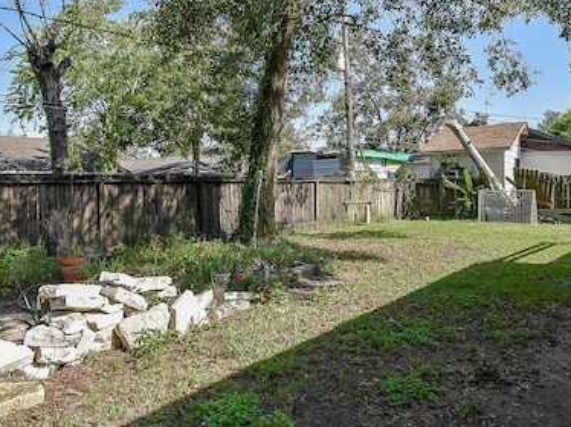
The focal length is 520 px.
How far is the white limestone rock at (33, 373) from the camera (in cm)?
388.3
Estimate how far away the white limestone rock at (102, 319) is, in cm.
452.7
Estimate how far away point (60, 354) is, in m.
4.08
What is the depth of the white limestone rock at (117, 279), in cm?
519.5
